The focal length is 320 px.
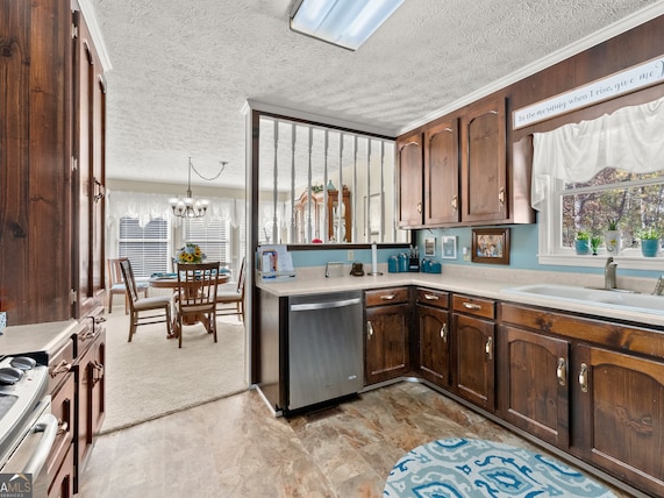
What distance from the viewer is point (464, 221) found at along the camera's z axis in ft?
9.03

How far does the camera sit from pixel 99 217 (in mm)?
1952

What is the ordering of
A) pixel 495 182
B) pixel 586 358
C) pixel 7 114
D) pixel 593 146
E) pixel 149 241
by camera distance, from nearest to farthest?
1. pixel 7 114
2. pixel 586 358
3. pixel 593 146
4. pixel 495 182
5. pixel 149 241

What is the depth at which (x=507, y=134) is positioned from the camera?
243 cm

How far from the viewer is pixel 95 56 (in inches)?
74.2

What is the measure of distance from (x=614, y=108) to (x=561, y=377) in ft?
5.19

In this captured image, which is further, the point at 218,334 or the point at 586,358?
the point at 218,334

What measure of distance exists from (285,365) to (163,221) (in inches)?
215

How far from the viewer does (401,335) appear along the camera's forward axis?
2.80 meters

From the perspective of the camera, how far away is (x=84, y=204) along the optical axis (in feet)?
5.20

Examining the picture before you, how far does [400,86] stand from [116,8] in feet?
6.29

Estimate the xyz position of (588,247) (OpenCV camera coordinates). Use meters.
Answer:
(1.76, -0.01, 2.23)

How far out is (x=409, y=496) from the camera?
1608 mm

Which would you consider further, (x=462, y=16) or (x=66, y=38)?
(x=462, y=16)

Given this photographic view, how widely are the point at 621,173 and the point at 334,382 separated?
2.44 meters

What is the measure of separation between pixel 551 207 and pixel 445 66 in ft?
4.31

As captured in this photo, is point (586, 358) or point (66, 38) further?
point (586, 358)

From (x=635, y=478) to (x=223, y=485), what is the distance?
2.01 meters

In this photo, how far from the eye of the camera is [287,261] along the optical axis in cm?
283

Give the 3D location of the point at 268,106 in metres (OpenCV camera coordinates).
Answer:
(-0.57, -1.27, 2.89)

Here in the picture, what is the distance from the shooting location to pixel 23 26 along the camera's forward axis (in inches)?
52.4

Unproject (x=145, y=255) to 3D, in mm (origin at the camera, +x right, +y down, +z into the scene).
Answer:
(-3706, 127, 6433)

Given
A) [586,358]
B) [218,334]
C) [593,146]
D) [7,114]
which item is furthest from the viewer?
[218,334]
